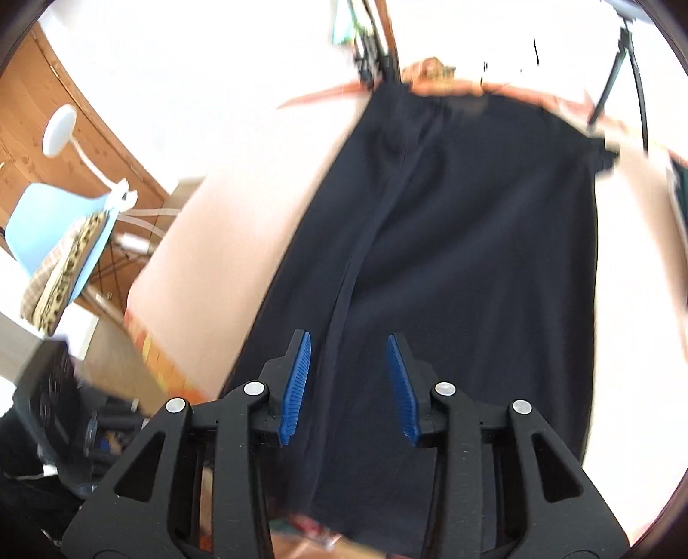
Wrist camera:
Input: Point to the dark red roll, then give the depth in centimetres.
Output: no dark red roll in view
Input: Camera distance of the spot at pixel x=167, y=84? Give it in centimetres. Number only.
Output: 61.2
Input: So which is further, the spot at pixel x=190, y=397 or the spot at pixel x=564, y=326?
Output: spot at pixel x=190, y=397
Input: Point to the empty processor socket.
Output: empty processor socket not found
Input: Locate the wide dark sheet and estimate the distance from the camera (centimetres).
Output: x=452, y=257, 17.0 cm
